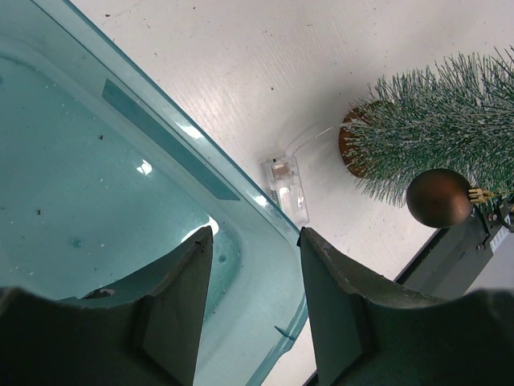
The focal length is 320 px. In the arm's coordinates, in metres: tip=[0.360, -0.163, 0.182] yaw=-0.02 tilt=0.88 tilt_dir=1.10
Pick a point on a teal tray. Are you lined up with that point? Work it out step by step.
Teal tray: pixel (111, 176)
Where the gripper would land if lowered vertically: (175, 198)
Gap right in the picture ≈ -0.054 m
Gap up in the picture ≈ 0.022 m
Picture right, in the arm's axes = (cos(yaw), sin(yaw)) = (cos(-0.02), sin(-0.02)) = (1.000, -0.020)
Picture up, in the arm's axes = (-sin(yaw), cos(yaw)) = (0.020, 1.000)
Move = gap right × picture right + gap up × picture up = -0.054 × (1.000, -0.020) + 0.022 × (0.020, 1.000) = (-0.054, 0.023) m
New position = tip + move = (0.360, -0.163) + (-0.054, 0.023) = (0.306, -0.140) m
Length of the move = √((-0.054)² + 0.023²) = 0.059 m
Lined up (within 0.02 m)? 0.059 ≥ 0.02, so no
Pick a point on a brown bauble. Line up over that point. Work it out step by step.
Brown bauble: pixel (438, 200)
Where the gripper would land if lowered vertically: (175, 198)
Gap right in the picture ≈ 0.159 m
Gap up in the picture ≈ 0.005 m
Picture right, in the arm's axes = (cos(yaw), sin(yaw)) = (cos(-0.02), sin(-0.02)) = (1.000, -0.020)
Picture up, in the arm's axes = (-sin(yaw), cos(yaw)) = (0.020, 1.000)
Move = gap right × picture right + gap up × picture up = 0.159 × (1.000, -0.020) + 0.005 × (0.020, 1.000) = (0.159, 0.002) m
New position = tip + move = (0.360, -0.163) + (0.159, 0.002) = (0.519, -0.161) m
Length of the move = √(0.159² + 0.002²) = 0.159 m
Lined up before the move (within 0.02 m)? 0.159 ≥ 0.02, so no
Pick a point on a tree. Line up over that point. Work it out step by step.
Tree: pixel (446, 118)
Where the gripper would land if lowered vertically: (175, 198)
Gap right in the picture ≈ 0.182 m
Gap up in the picture ≈ 0.068 m
Picture right, in the arm's axes = (cos(yaw), sin(yaw)) = (cos(-0.02), sin(-0.02)) = (1.000, -0.020)
Picture up, in the arm's axes = (-sin(yaw), cos(yaw)) = (0.020, 1.000)
Move = gap right × picture right + gap up × picture up = 0.182 × (1.000, -0.020) + 0.068 × (0.020, 1.000) = (0.183, 0.064) m
New position = tip + move = (0.360, -0.163) + (0.183, 0.064) = (0.543, -0.099) m
Length of the move = √(0.183² + 0.064²) = 0.194 m
Lined up before the move (within 0.02 m)? 0.194 ≥ 0.02, so no
